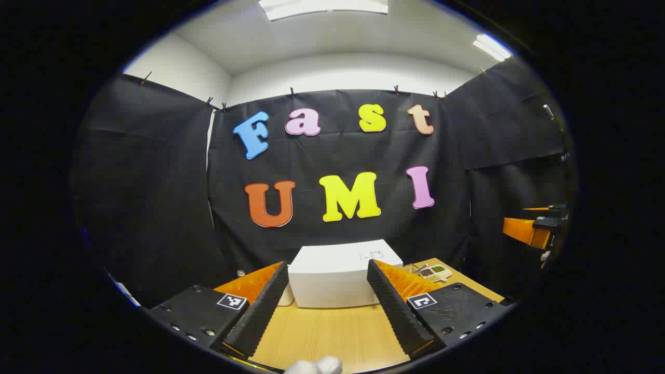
Operator: Of the surface at (330,294) and the surface at (321,214), which sits deeper in the scene?
Robot: the surface at (321,214)
Operator: Kindly provide the distance between the surface at (330,294) and the surface at (321,214). A rough figure will do.
Robot: about 52 cm
Operator: What depth does the camera see the surface at (405,244) at? A rough figure will do.
Robot: about 90 cm
Operator: Of the surface at (239,228) and the surface at (440,82), which sits deeper in the scene?
Robot: the surface at (440,82)
Operator: Is the surface at (399,233) more distant from the camera than 43 cm? (yes/no)
Robot: yes
